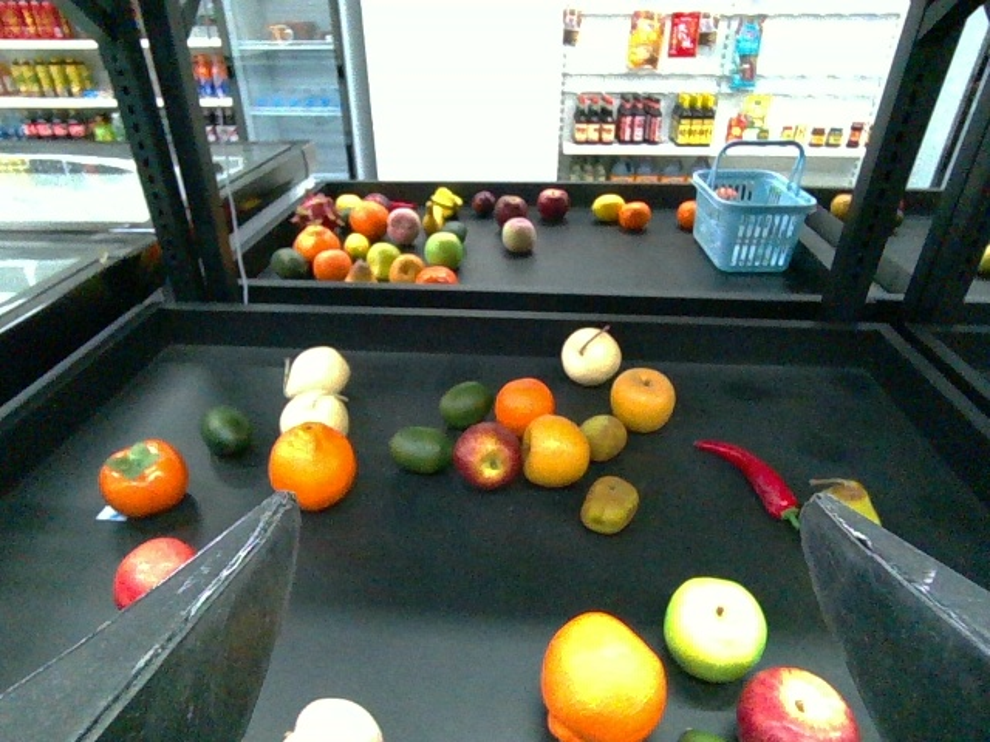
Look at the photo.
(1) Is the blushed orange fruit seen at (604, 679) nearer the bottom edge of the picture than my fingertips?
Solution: Yes.
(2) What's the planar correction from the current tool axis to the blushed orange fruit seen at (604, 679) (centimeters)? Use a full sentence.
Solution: It's 7.2 centimeters right and 35.3 centimeters down in the gripper's frame.
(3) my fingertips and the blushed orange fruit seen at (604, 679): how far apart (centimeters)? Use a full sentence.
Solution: Measured at the fingertips, my distance to the blushed orange fruit seen at (604, 679) is 41.5 centimeters.
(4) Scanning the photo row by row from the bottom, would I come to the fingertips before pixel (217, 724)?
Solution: No.
